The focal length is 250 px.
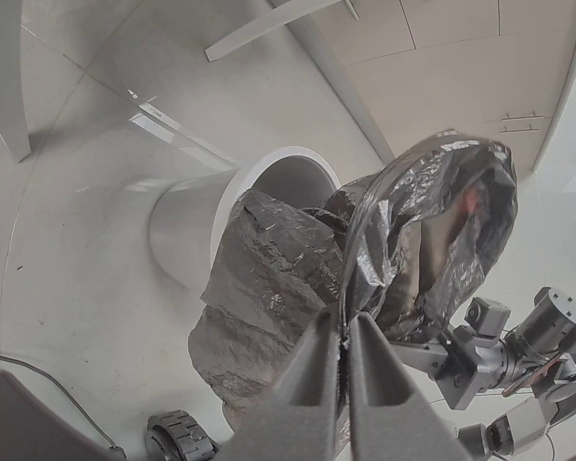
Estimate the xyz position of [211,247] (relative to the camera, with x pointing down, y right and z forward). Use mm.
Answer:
(16, -69, 228)

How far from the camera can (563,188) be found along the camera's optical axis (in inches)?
27.01

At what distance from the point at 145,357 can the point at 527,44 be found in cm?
103.7

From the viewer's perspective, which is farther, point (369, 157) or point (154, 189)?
point (369, 157)

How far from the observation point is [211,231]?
0.230 metres

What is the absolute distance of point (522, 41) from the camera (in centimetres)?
31.2

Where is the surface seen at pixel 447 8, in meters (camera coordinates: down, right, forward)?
(-0.477, 0.331, 0.330)

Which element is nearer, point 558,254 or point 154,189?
point 154,189

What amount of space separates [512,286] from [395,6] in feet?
3.705

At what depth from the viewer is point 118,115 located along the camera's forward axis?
319 mm

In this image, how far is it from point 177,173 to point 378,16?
0.558 m

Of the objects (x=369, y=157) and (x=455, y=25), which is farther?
(x=369, y=157)

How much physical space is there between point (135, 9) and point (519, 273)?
145.0 cm

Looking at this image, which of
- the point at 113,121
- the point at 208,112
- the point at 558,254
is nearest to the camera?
the point at 113,121

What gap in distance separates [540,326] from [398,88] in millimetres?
726

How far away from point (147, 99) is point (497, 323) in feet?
1.791

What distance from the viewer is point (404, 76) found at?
575mm

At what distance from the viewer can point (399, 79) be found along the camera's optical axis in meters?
0.594

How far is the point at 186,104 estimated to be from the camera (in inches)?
15.84

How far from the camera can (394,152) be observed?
1000mm

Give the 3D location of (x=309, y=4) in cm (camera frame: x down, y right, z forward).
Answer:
(-30.4, 1.6, 25.4)

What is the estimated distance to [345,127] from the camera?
0.884 m

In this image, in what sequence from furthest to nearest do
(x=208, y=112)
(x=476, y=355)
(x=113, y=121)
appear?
(x=208, y=112) > (x=113, y=121) > (x=476, y=355)
